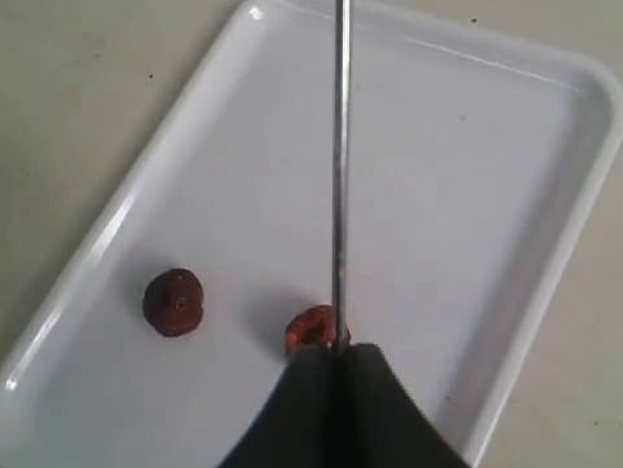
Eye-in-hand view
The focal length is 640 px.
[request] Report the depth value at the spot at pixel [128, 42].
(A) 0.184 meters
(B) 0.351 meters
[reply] (B)
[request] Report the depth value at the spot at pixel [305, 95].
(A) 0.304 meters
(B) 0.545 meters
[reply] (A)
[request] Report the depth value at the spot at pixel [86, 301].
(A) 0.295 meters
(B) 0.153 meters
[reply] (A)
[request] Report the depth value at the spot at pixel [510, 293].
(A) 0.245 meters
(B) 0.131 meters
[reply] (A)
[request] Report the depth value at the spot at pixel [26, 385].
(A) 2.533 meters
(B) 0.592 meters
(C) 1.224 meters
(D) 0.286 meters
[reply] (D)
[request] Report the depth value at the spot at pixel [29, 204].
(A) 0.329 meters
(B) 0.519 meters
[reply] (A)
